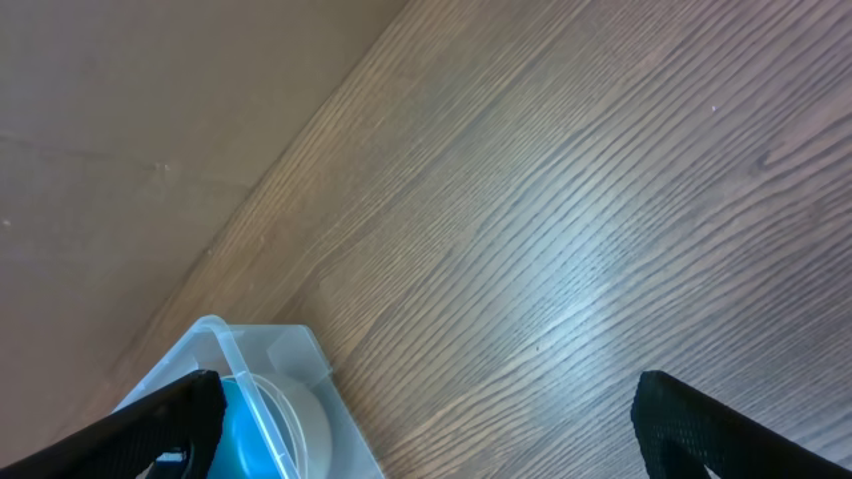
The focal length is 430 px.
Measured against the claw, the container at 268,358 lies left.
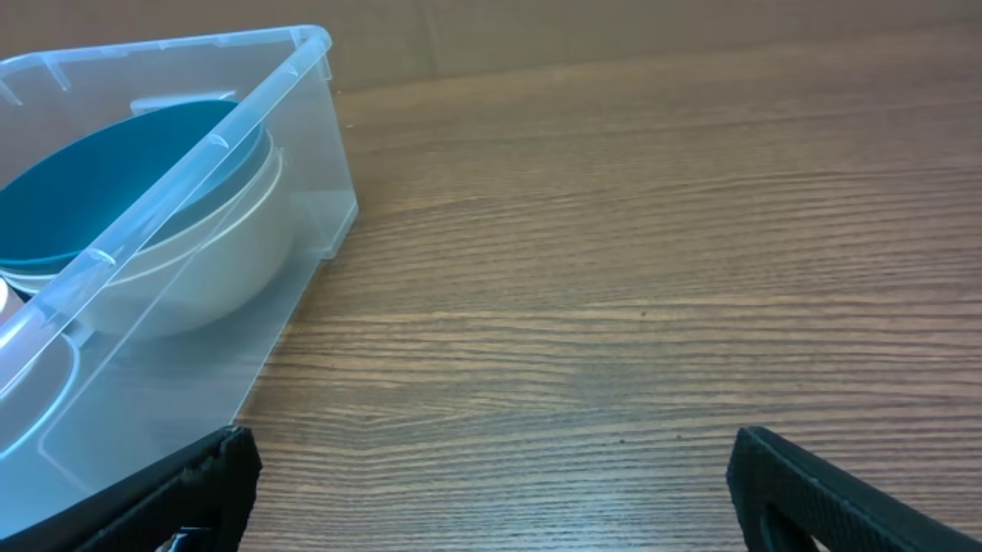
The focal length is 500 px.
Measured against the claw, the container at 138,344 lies left.
